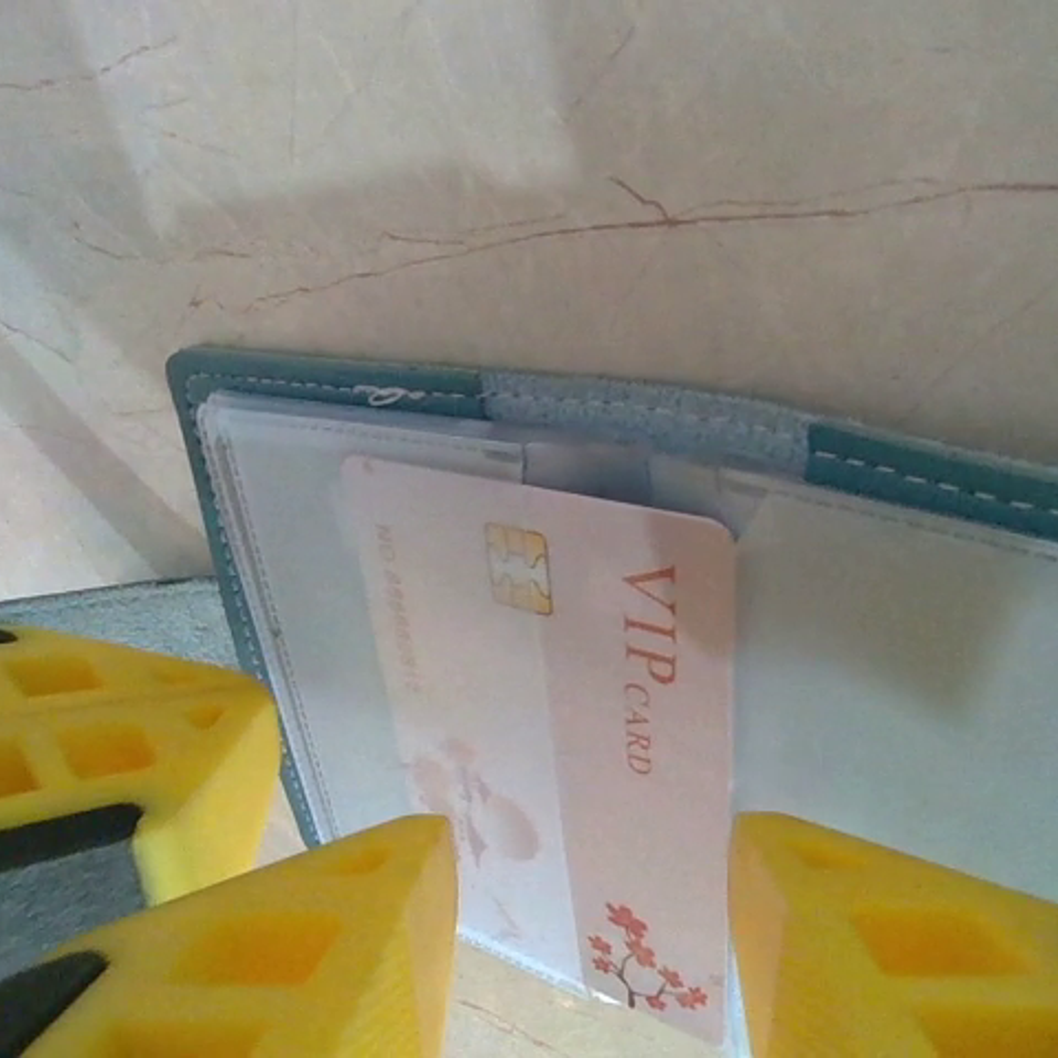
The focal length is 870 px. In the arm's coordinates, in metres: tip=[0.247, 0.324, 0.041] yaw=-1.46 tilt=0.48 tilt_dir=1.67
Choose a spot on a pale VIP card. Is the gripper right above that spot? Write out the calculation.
Pale VIP card: pixel (587, 706)
Spot straight below the gripper: (671, 735)
Gap right in the image ≈ -0.012 m
Gap up in the image ≈ 0.001 m
Image right, in the arm's axes = (cos(yaw), sin(yaw)) = (cos(-1.46), sin(-1.46)) = (0.111, -0.994)
Image up, in the arm's axes = (-sin(yaw), cos(yaw)) = (0.994, 0.111)
Move = gap right × image right + gap up × image up = -0.012 × (0.111, -0.994) + 0.001 × (0.994, 0.111) = (0.000, 0.012) m
Target = tip + move = (0.247, 0.324) + (0.000, 0.012) = (0.247, 0.336) m
Length of the move = √(0.000² + 0.012²) = 0.012 m
Lined up (within 0.02 m)? 0.012 < 0.02, so yes
